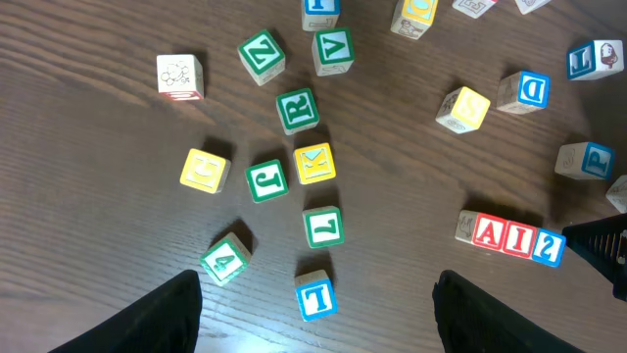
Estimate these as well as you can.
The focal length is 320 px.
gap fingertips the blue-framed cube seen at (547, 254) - 29.2 centimeters.
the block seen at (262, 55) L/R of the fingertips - Left.
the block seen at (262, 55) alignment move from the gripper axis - Left: 4.4 centimeters and up: 4.6 centimeters.
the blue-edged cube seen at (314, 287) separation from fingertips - 18.1 centimeters.
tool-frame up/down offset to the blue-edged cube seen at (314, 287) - Down: 12.9 centimeters.
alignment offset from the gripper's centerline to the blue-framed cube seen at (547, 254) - Right: 21.4 centimeters and down: 12.0 centimeters.
